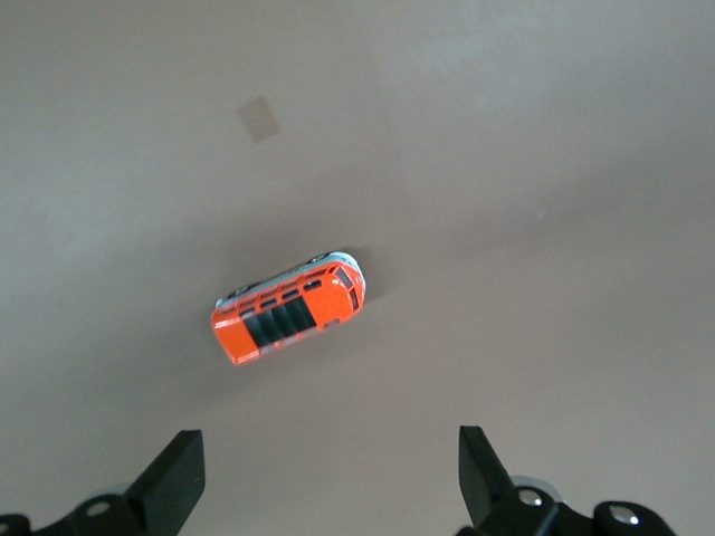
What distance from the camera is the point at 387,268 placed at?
37.6 cm

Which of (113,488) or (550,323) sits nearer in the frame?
(550,323)

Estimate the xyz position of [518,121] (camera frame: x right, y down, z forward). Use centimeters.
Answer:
(12.6, -12.1, 34.4)

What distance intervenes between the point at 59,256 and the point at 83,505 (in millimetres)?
326

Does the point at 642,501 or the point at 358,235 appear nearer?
the point at 358,235

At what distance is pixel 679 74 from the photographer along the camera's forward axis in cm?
33.9

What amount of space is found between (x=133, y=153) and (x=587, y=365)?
17.41 inches

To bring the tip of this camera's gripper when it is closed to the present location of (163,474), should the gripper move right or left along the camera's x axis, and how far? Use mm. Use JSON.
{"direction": "left", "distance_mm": 45}

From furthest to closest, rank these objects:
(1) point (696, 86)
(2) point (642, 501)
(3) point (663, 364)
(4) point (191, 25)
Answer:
(2) point (642, 501) → (3) point (663, 364) → (1) point (696, 86) → (4) point (191, 25)

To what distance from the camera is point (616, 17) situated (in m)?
0.326

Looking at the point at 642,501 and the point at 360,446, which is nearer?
the point at 360,446

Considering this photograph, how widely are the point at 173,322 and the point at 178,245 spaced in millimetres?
71

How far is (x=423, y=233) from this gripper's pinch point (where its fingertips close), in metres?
0.234

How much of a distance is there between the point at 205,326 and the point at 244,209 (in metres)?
0.113

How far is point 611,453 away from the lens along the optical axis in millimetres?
443

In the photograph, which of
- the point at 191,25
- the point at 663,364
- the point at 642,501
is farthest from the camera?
the point at 642,501

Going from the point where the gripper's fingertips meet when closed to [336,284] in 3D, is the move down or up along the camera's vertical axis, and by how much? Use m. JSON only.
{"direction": "up", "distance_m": 0.054}

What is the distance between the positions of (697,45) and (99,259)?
509 millimetres

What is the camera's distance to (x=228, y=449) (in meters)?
0.422

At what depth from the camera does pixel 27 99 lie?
1.066 feet

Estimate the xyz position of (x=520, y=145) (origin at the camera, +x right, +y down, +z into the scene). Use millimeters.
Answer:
(129, -103, 350)

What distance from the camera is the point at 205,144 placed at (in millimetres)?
340

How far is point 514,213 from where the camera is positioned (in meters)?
0.366

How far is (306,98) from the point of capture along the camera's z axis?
0.333m

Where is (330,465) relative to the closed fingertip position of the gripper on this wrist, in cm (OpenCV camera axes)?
(-2.1, 13.1, 26.8)

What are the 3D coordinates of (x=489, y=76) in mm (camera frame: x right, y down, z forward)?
(100, -152, 334)

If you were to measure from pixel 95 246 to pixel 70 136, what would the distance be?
0.088 m
